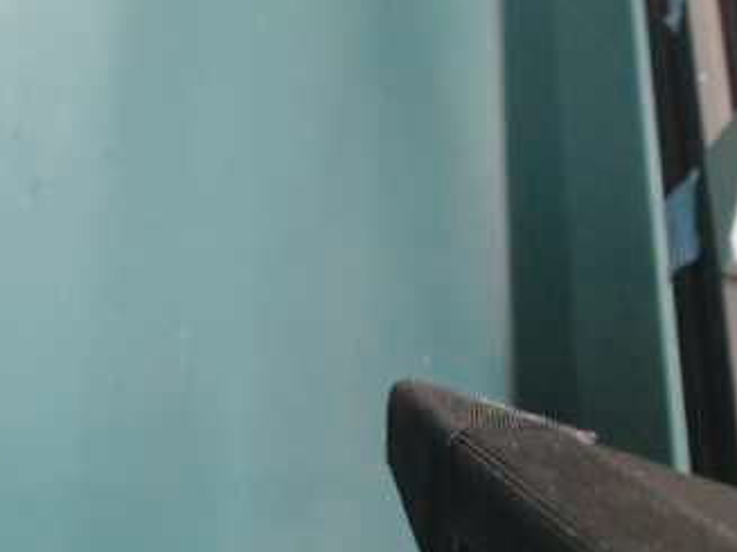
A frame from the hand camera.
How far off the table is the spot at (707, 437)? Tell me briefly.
Its height is 1.0 in.
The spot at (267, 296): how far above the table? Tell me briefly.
Its height is 0.0 in.
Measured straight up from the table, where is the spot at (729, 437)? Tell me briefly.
Its height is 1.3 in.
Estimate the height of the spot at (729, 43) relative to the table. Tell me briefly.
Its height is 1.4 in.
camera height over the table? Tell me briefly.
It's 9.6 in up.
